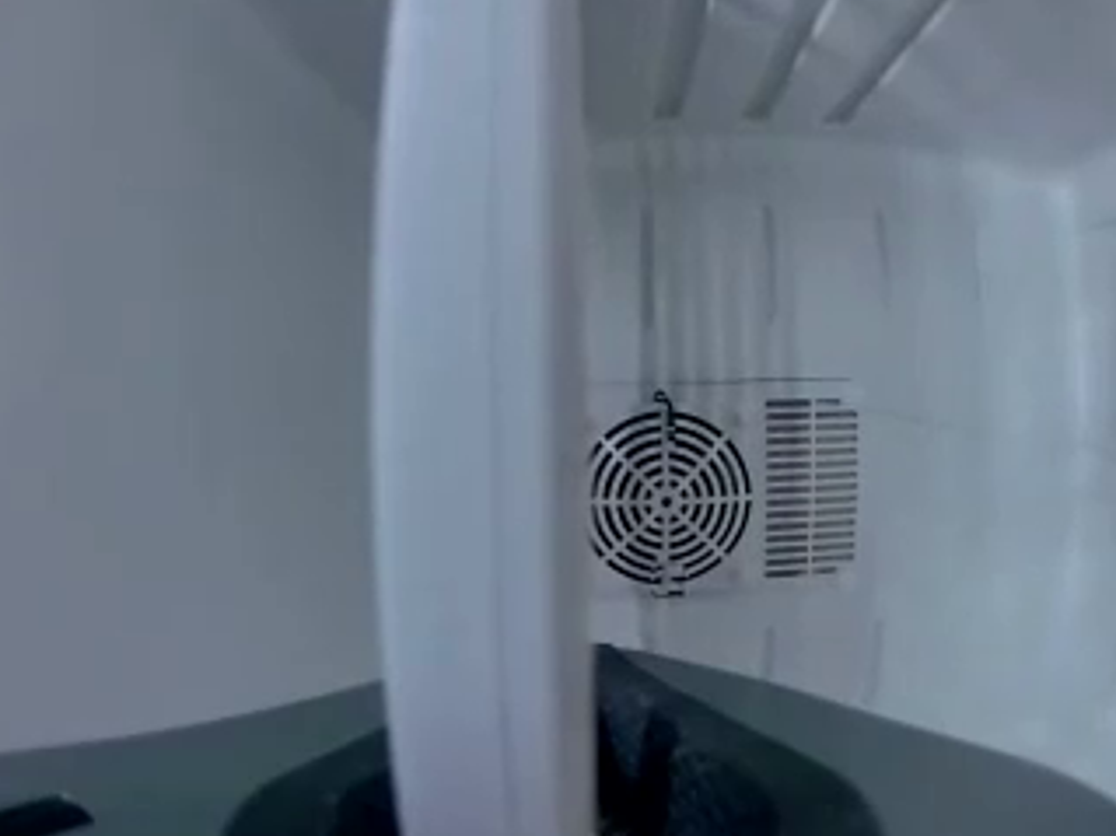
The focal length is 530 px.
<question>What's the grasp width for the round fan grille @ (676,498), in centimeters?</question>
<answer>approximately 8.0 cm</answer>
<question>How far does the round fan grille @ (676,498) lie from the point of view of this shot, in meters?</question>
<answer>approximately 0.242 m</answer>
